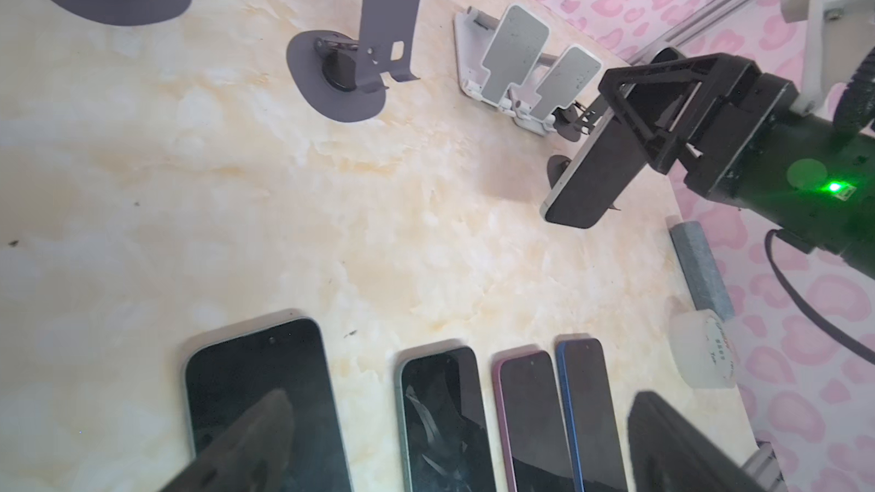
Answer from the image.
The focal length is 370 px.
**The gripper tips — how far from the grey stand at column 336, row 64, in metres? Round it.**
about 0.29m

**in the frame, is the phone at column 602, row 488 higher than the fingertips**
no

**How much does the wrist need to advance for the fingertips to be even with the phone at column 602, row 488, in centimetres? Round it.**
about 13cm

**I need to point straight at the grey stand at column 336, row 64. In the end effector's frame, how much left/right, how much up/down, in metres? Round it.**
0.11m left, 0.04m up

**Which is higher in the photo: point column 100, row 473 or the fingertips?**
the fingertips

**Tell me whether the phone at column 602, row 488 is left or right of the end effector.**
right

